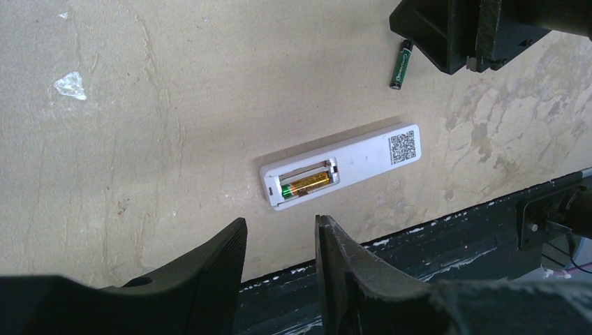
Operator: Work out how far the spot at (98, 163) is from the camera's viewpoint. Reply in plain English.
Robot: The spot at (98, 163) has a depth from the camera of 8.1 in.
Operator: Range to the remote control? Reply in plain English.
Robot: From the lens, the remote control is about 10.1 in away.
Operator: Find the seated battery and give the pixel.
Robot: (307, 183)
